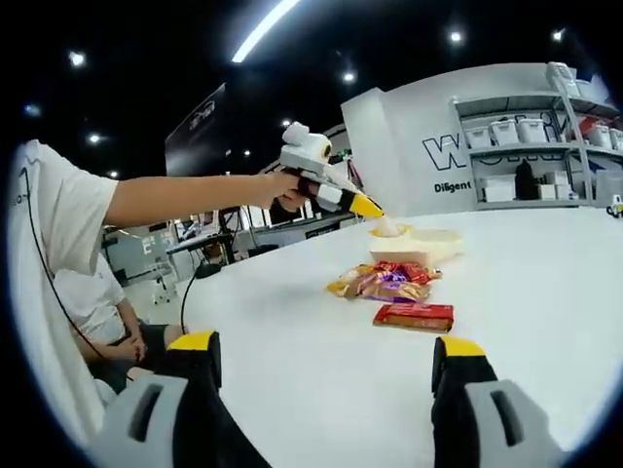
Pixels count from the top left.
Query: how far away is point <382, 143> from the camera in this shot
Measure in cm. Answer in a sentence.
Result: In this image, the depth of point <382, 143> is roughly 241.9 cm.
Query: How far back from the lens is point <216, 378>? Measure in cm. Tell me briefly.
Result: In camera coordinates, point <216, 378> has a depth of 7.1 cm.
Query: Estimate the distance from the camera to point <320, 371>. Measure in cm. Tell me briefly.
Result: Point <320, 371> has a depth from the camera of 14.5 cm.
Query: how far between point <274, 415> and point <298, 184>
Measure in cm. Answer in a sentence.
Result: A straight line from point <274, 415> to point <298, 184> would be 28.0 cm long.
Query: What's the distance between point <216, 378> and point <320, 371>? Measure in cm. Answer in a sentence.
Result: The vector from point <216, 378> to point <320, 371> has a length of 9.8 cm.
Query: distance camera point <298, 184>
Measure in cm. Tell me briefly.
Result: Measured from the camera, point <298, 184> is 29.1 cm away.
Query: Between point <274, 415> and point <237, 359>, which is at greater depth? Answer in a sentence.
Result: Between point <274, 415> and point <237, 359>, the one lying at greater depth is point <237, 359>.
Query: If I drew a straight line from point <237, 359> to point <236, 97>, how long would it be? Measure in cm. Answer in a sentence.
Result: In the real scene, point <237, 359> and point <236, 97> are separated by 323.5 cm, point to point.
